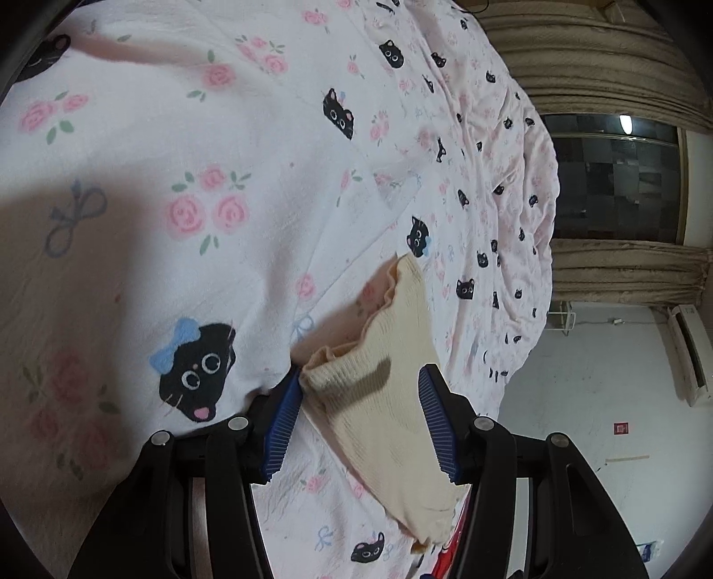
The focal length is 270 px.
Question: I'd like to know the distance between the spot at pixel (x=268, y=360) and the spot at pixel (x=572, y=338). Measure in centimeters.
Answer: 234.6 centimeters.

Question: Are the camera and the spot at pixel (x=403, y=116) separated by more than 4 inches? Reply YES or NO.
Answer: YES.

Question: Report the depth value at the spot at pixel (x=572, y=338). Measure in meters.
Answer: 1.649 meters.

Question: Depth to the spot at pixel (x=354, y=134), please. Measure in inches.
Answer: 5.2 inches.

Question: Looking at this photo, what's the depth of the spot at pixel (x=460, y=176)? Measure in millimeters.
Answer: 345 millimeters.

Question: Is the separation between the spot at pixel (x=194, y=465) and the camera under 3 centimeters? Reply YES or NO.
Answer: NO.

